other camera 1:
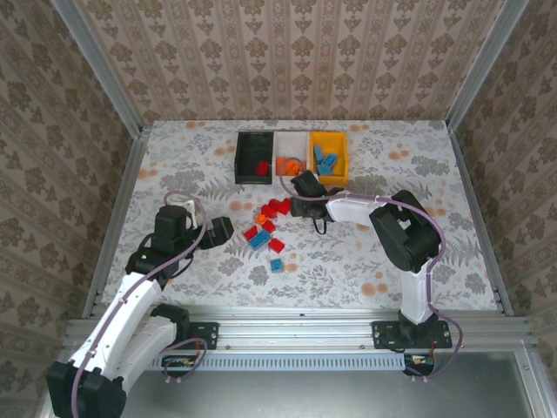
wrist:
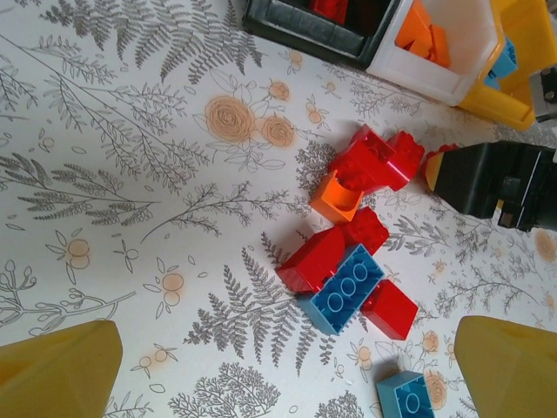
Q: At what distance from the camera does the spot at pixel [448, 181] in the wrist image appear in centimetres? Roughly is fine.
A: Roughly 29 centimetres
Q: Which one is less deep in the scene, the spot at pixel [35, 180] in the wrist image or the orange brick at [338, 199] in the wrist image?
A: The spot at pixel [35, 180] in the wrist image
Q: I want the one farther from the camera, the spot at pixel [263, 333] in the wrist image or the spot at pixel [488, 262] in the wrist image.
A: The spot at pixel [488, 262] in the wrist image
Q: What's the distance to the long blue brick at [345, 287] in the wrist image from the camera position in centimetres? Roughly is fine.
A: Roughly 25 centimetres
